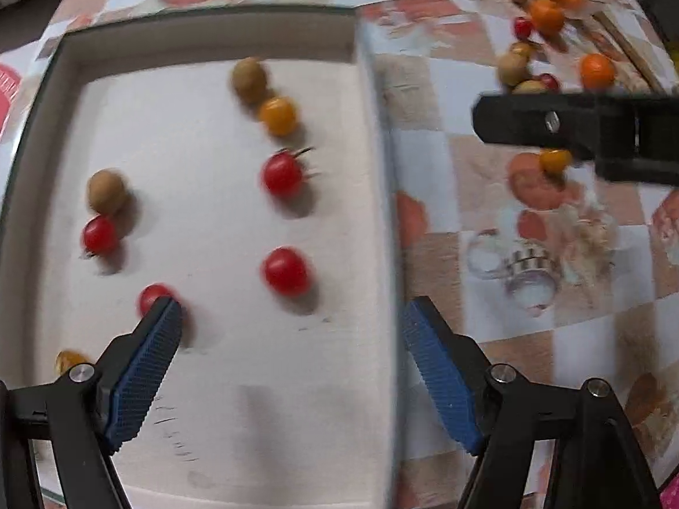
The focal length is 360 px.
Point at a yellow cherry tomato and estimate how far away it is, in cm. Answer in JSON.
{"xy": [278, 112], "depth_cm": 18.4}
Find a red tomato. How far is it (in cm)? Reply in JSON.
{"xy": [284, 269], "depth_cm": 15.6}
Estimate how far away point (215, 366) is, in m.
0.16
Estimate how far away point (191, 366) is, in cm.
15.8
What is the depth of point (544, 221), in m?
0.19
